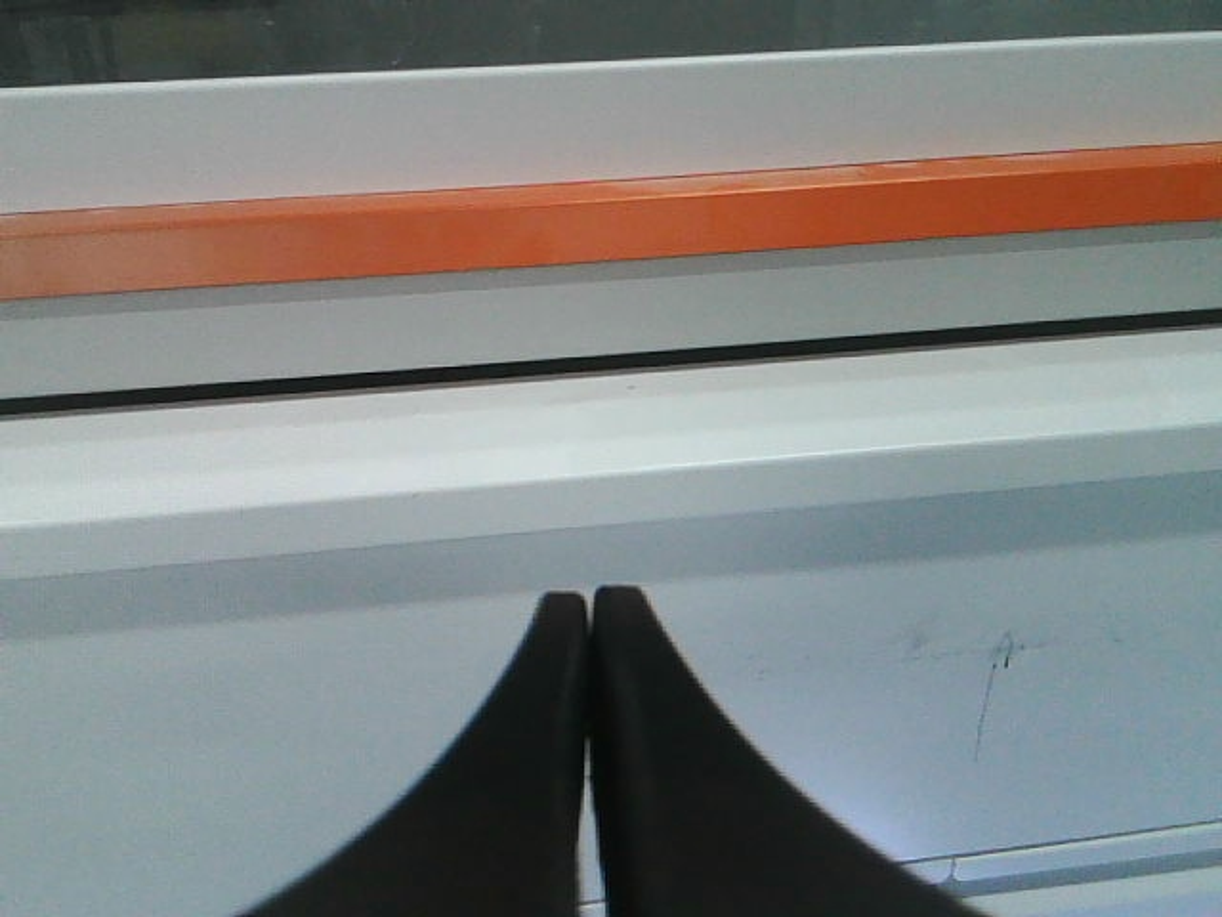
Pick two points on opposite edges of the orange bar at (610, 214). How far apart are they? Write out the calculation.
True span ~ 2.6 cm
Edge pixels: (608, 182), (613, 260)
Apparent span = sqrt((613 - 608)**2 + (260 - 182)**2) = 78 px
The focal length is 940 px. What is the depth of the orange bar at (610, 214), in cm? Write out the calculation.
Depth = focal length * true span / apparent span = 940 * 2.6 / 78 = 31.3 cm
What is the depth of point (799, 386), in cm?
32.8
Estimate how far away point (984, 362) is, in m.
0.341
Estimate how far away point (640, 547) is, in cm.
31.6
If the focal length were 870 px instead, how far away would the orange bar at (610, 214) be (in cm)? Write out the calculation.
Depth = focal length * true span / apparent span = 870 * 2.6 / 78 = 29.0 cm
